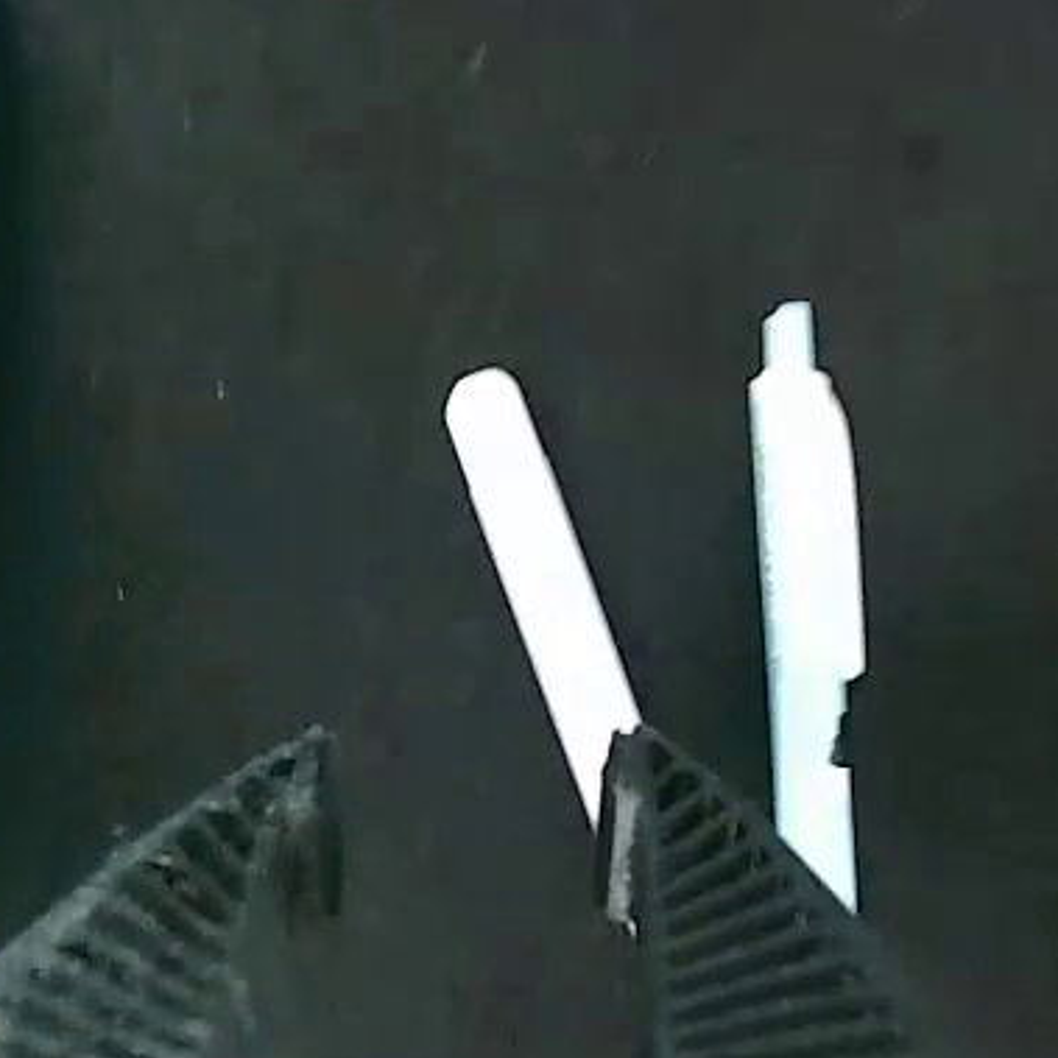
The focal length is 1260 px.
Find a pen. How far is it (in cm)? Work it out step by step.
Pixel: (810, 540)
Edge pixels: (764, 609), (861, 603)
Span in the image = sqrt((861 - 764)**2 + (609 - 603)**2) = 97 px
Actual span ~ 1.6 cm
Distance = focal length * actual span / span in the image = 1260 * 1.6 / 97 = 20.8 cm
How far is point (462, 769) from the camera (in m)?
0.205
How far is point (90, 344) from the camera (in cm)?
20.1
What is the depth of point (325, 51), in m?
0.203
